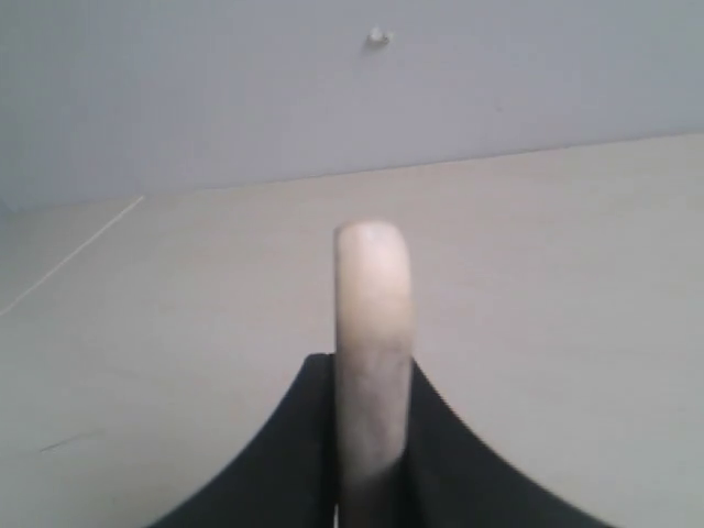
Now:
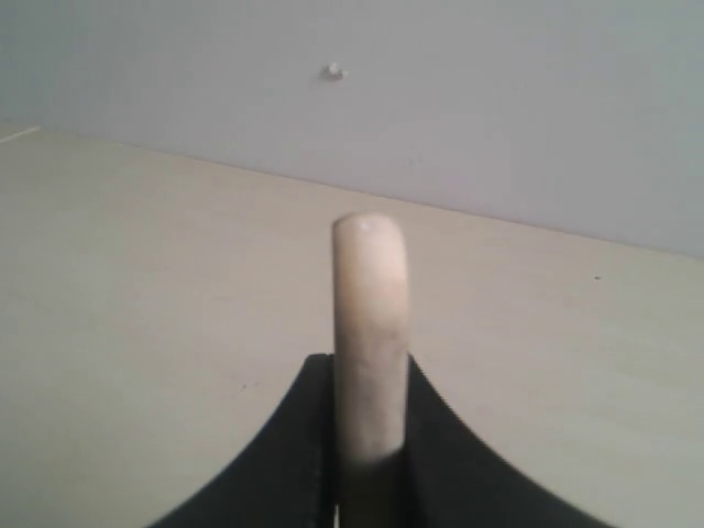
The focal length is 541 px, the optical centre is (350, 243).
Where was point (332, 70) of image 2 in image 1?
[375, 37]
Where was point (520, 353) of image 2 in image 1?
[700, 313]
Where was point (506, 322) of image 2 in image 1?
[670, 274]
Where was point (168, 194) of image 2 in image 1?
[258, 226]
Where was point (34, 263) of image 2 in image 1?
[149, 335]
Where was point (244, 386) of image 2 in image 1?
hidden
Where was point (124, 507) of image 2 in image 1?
out of view
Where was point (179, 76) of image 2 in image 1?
[235, 105]
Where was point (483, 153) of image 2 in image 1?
[581, 66]
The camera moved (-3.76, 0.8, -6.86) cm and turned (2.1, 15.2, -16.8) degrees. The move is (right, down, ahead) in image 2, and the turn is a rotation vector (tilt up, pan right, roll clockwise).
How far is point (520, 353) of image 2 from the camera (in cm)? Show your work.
In image 1: (700, 313)
Lens distortion: small
With the camera's turn undone = (700, 313) rotated by (-2.1, -15.2, 16.8) degrees = (494, 392)
Disparity in y = 392 - 353 = 39 px
Pixels from centre = 392 - 243 = 149 px
Depth = (focal length × move down - pixels from centre × move ahead) / disparity = (541 × 0.8 - 149 × (-6.86)) / 39 = (432.8 - (-1022.14)) / 39 = 1454.94 / 39 = 37.3 cm
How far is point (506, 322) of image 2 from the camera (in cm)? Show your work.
In image 1: (670, 274)
Lens distortion: small
With the camera's turn undone = (670, 274) rotated by (-2.1, -15.2, 16.8) degrees = (480, 352)
Disparity in y = 352 - 322 = 30 px
Pixels from centre = 352 - 243 = 109 px
Depth = (focal length × move down - pixels from centre × move ahead) / disparity = (541 × 0.8 - 109 × (-6.86)) / 30 = (432.8 - (-747.74)) / 30 = 1180.54 / 30 = 39.4 cm
